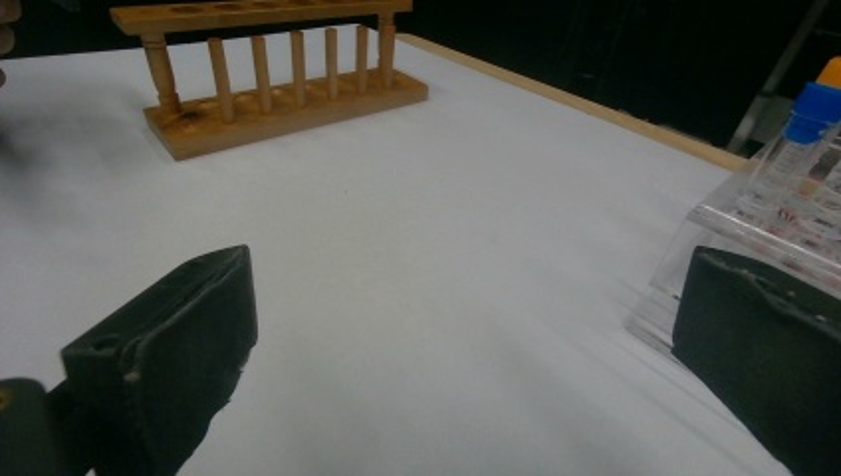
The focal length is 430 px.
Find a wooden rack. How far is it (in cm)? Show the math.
Position in the image: (209, 123)
Edge pixels: (154, 82), (394, 38)
Size in pixels = √((394 − 154)² + (82 − 38)²) = 244 px
Real size ≈ 20.0 cm
Distance = focal length × real size / size in pixels = 430 × 20.0 / 244 = 35.2 cm
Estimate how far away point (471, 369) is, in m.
0.19
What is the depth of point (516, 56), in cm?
159.8
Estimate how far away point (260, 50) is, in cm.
30.9
